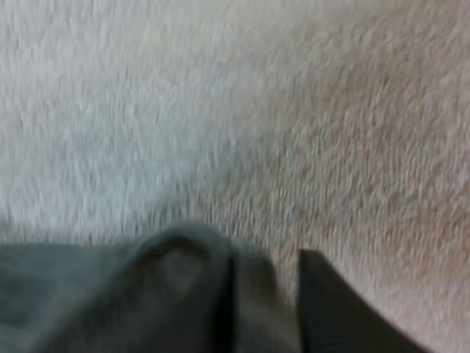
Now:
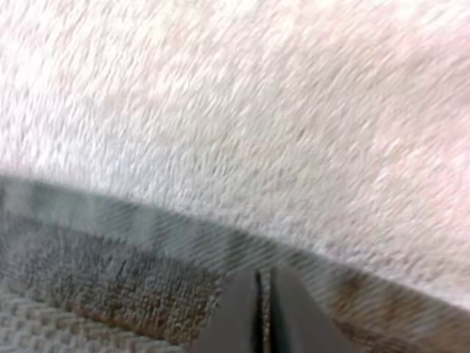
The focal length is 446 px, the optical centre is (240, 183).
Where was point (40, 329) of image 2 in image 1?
out of view
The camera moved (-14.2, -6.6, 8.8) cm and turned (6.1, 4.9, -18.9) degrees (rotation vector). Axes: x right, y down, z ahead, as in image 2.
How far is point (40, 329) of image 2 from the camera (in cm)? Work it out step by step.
Match in image 1: out of view, so can't triangulate
Depth by eye ~ 16.9 cm
